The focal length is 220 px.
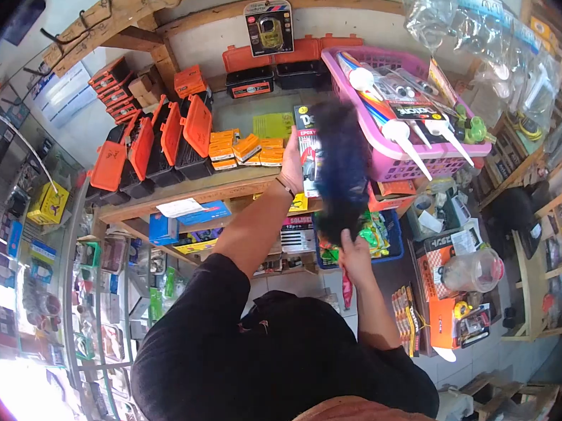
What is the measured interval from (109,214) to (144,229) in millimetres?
217

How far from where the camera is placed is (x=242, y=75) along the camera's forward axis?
23.23 inches

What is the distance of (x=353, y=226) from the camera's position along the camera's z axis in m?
0.415

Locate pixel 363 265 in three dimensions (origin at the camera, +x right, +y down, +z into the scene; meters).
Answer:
(0.158, 0.106, 0.390)

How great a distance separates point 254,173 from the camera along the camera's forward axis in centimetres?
47.5

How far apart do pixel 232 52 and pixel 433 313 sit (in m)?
1.170

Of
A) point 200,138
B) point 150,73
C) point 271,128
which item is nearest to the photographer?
point 200,138

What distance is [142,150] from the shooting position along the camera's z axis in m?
0.400

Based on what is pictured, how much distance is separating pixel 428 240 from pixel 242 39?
95.2cm

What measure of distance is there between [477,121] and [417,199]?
0.563 metres

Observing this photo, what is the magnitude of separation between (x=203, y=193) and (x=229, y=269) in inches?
9.49

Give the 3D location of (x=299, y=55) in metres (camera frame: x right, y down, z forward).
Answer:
(0.055, -0.486, 0.557)

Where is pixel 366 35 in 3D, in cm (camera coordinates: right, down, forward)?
(26.4, -54.9, 47.9)

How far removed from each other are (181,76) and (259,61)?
246 mm

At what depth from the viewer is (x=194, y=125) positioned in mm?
386

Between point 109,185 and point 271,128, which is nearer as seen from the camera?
point 109,185

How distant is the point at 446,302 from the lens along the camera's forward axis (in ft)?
1.884

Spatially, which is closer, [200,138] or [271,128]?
[200,138]

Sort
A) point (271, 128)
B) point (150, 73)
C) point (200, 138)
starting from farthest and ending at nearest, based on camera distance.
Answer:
1. point (271, 128)
2. point (150, 73)
3. point (200, 138)

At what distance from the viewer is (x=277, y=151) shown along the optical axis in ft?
1.467

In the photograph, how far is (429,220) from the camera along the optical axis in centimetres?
69.5

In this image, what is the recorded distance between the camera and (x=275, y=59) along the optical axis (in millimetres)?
564
